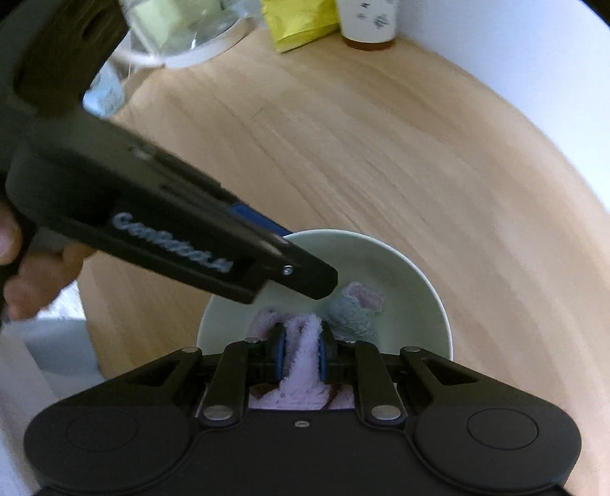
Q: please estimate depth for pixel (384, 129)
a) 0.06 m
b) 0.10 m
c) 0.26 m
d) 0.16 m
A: c
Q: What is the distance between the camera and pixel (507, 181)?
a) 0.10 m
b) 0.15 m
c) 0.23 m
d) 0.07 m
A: c
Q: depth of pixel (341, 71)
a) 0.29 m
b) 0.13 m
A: a
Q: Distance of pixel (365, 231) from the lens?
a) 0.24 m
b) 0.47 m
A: a
